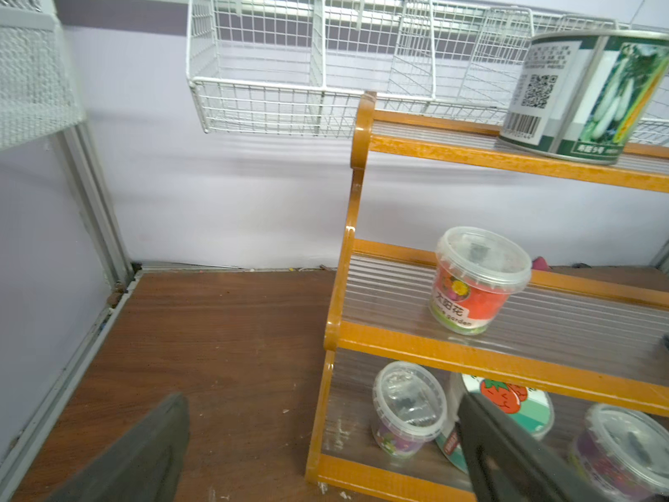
Say which is nearer to the lens: the point at (451, 233) or the point at (642, 84).
(A) the point at (451, 233)
(B) the point at (642, 84)
(B) the point at (642, 84)
Given 12 cm, is the point at (340, 477) nearer the camera than that?
(A) No
(B) Yes
(A) No
So how far away from us is the point at (393, 297) in this picture?
(A) 13.8 cm
(B) 27.4 cm
(B) 27.4 cm
Not the pixel distance, the real one: how far is the point at (449, 440) from the point at (642, 84)?
(A) 48.7 cm
(B) 78.4 cm
(C) 30.3 cm
(D) 126.1 cm
(C) 30.3 cm
How far away does the point at (464, 472) sit from the point where this was shot?
(A) 18.1 cm
(B) 30.0 cm
(B) 30.0 cm
Less than 10 cm between the lens and the point at (251, 458)?
(A) Yes
(B) No
(B) No
i need the depth for the point at (449, 440)
(A) 21.1 cm
(B) 29.7 cm
(B) 29.7 cm
